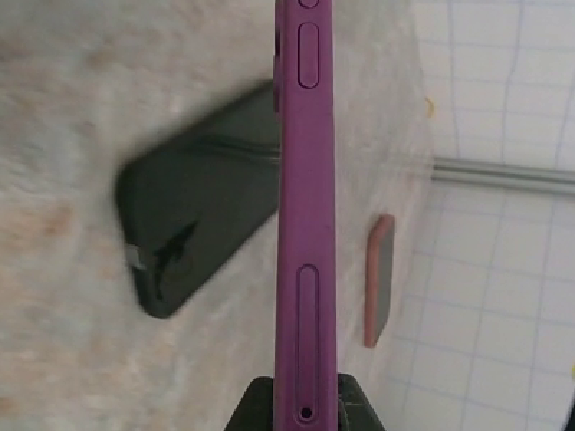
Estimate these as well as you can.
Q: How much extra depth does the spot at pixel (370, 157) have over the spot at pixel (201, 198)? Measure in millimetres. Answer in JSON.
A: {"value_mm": 297}
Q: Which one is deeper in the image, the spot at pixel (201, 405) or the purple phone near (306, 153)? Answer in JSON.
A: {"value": "spot at pixel (201, 405)"}
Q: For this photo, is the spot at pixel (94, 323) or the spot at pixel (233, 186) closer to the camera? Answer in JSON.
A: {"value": "spot at pixel (94, 323)"}
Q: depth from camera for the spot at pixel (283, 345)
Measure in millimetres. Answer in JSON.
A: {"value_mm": 75}
